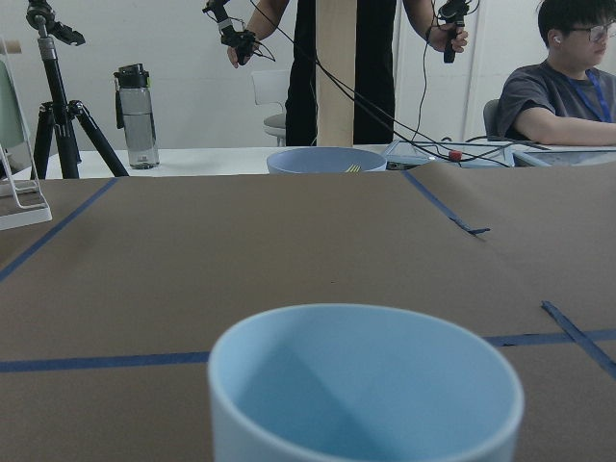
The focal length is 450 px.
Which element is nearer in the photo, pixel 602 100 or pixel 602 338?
pixel 602 338

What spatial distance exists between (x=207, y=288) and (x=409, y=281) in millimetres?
154

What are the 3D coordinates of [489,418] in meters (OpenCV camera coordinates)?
(0.052, 0.053, 0.129)

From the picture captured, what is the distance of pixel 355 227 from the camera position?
17.61 inches

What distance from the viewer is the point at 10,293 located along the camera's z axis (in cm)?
33.1

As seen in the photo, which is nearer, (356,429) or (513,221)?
(356,429)

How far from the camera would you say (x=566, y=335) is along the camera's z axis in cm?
28.0

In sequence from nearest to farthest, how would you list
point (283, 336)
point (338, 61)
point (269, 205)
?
point (283, 336) < point (269, 205) < point (338, 61)

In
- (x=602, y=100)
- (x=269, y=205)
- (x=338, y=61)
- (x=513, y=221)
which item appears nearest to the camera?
(x=513, y=221)

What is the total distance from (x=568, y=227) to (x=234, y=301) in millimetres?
339

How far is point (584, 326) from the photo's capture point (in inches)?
11.34

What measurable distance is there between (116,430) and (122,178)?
1.514 feet

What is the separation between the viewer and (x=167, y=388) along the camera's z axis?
238mm

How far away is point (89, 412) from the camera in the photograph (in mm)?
223

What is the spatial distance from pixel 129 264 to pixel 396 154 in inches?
31.69

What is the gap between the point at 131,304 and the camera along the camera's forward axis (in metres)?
0.316

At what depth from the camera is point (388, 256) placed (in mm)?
386

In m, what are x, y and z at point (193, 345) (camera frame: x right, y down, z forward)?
(-0.070, 0.068, 0.273)

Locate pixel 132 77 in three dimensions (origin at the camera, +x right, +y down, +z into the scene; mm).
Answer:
(-384, -340, 975)

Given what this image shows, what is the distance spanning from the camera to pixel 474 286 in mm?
338

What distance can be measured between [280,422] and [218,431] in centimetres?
4.6

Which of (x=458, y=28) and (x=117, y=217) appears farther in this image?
(x=458, y=28)

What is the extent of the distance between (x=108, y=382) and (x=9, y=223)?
0.294 metres
